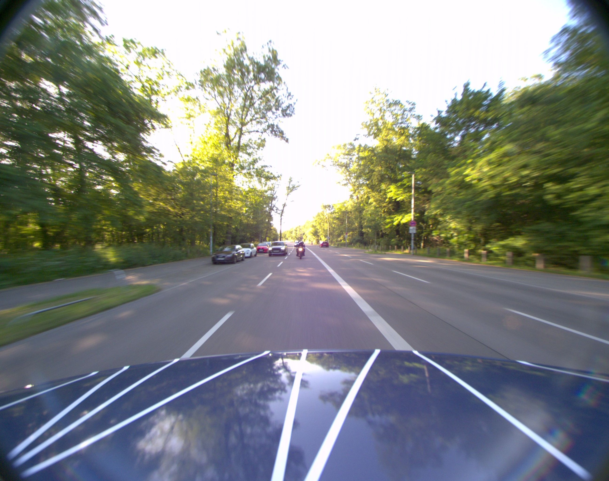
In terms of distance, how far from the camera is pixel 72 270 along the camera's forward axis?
9419 mm

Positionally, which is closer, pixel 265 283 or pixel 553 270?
pixel 265 283

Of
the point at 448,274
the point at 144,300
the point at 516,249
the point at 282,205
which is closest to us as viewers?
the point at 144,300

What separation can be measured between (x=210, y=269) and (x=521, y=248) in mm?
19155

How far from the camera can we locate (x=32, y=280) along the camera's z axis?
7.80 meters

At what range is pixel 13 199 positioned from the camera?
7.23 m

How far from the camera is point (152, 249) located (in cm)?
1435

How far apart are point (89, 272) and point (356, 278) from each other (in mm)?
12172

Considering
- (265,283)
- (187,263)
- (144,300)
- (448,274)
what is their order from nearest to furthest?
(144,300) < (265,283) < (448,274) < (187,263)

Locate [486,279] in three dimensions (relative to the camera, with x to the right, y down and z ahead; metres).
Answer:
(7.24, 1.44, 8.53)

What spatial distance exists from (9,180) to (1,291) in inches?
149

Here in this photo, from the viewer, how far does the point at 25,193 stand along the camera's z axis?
25.7 feet

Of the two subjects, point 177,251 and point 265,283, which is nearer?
point 265,283

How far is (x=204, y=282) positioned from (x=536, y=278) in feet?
45.3

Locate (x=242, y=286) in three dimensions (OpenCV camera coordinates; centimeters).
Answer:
(-246, 169, 834)

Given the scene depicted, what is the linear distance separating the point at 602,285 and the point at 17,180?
21080 millimetres

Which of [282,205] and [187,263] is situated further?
[282,205]

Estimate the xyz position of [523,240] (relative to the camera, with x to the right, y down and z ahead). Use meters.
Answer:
(12.41, -0.11, 12.18)

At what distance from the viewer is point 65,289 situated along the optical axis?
25.6 feet

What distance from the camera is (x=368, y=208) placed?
98.5 feet

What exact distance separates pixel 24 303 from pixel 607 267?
2089cm

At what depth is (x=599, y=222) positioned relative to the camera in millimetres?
8212

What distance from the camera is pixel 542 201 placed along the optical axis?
10.7 m
